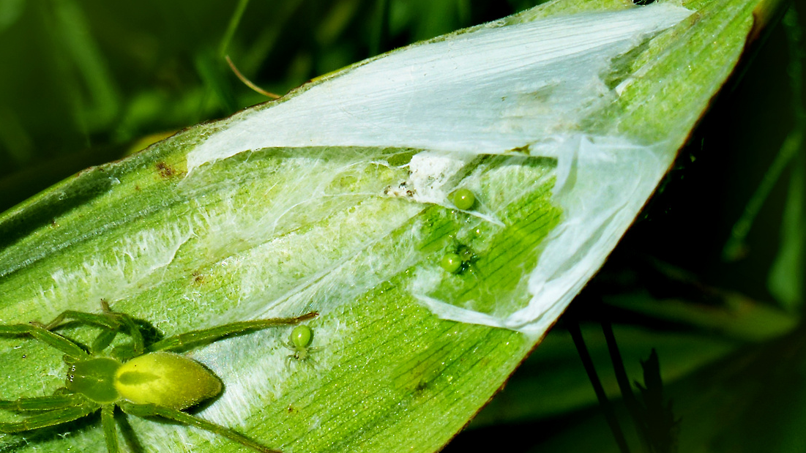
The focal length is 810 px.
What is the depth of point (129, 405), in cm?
6.4
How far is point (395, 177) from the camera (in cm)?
6.1
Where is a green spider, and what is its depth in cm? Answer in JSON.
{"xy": [110, 380], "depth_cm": 6.4}
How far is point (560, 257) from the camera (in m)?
0.057
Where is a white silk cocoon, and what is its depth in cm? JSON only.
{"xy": [493, 119], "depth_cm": 5.9}
